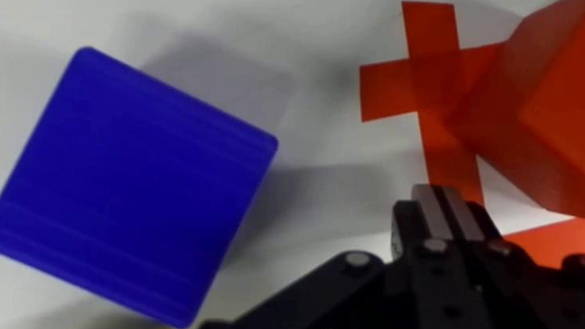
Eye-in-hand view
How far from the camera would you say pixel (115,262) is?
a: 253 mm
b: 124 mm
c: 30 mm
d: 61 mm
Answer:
b
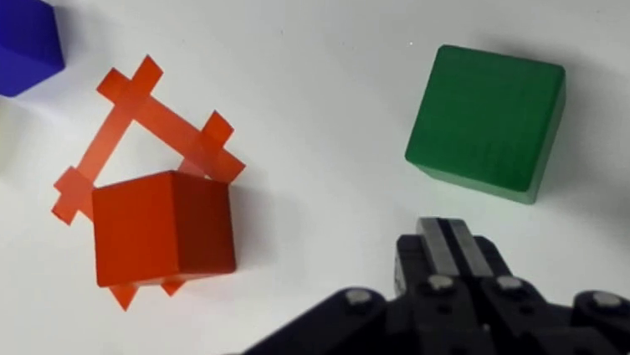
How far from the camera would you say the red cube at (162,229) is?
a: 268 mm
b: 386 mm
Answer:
a
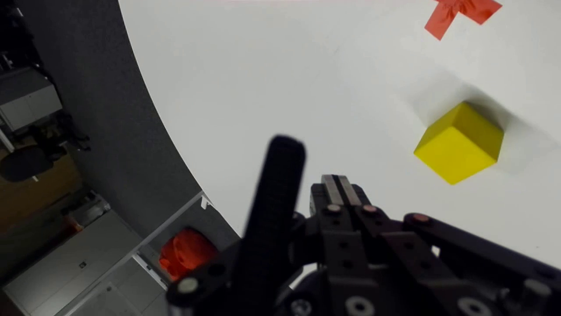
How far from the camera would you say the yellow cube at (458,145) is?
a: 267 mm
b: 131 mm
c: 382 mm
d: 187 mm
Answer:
a
